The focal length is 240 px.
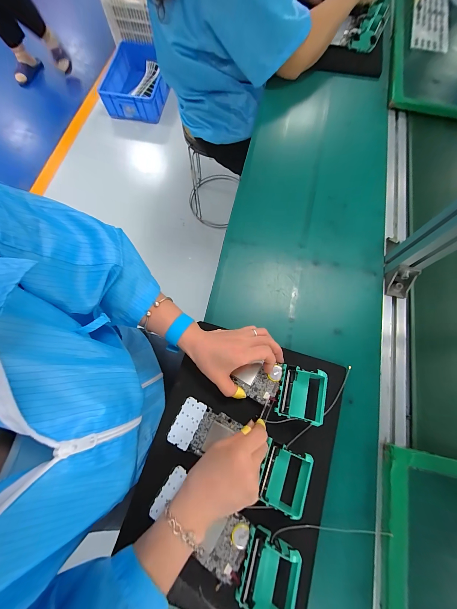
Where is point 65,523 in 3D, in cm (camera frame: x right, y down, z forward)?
(-14.1, 19.0, 20.5)

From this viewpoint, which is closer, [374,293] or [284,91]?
[374,293]

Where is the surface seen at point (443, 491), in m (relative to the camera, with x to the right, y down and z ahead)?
(0.304, 0.265, 0.333)

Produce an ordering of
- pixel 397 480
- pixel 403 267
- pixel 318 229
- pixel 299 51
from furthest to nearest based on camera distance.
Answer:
pixel 299 51 → pixel 318 229 → pixel 403 267 → pixel 397 480

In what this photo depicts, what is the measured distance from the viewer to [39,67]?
162.2 centimetres

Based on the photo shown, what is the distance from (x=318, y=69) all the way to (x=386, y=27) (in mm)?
220

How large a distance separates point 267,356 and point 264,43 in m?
0.726

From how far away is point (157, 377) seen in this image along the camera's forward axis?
46.6 centimetres

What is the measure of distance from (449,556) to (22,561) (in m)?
0.476

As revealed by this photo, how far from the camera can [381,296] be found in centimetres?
41.7

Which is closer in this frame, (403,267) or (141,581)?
(141,581)

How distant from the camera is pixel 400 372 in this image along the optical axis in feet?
1.263

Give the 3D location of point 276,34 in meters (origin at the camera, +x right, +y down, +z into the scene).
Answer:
(0.108, -0.609, 0.531)

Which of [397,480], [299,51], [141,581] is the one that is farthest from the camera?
[299,51]

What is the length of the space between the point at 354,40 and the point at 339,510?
1.025 meters

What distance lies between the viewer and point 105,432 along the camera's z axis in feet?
0.707

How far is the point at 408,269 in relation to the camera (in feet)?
1.297

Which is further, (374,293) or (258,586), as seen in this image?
(374,293)

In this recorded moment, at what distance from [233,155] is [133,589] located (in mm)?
1003

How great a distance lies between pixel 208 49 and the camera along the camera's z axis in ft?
1.914

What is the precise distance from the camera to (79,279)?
0.929 feet

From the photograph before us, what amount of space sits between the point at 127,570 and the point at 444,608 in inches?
15.02

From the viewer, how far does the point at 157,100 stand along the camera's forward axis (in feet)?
5.021
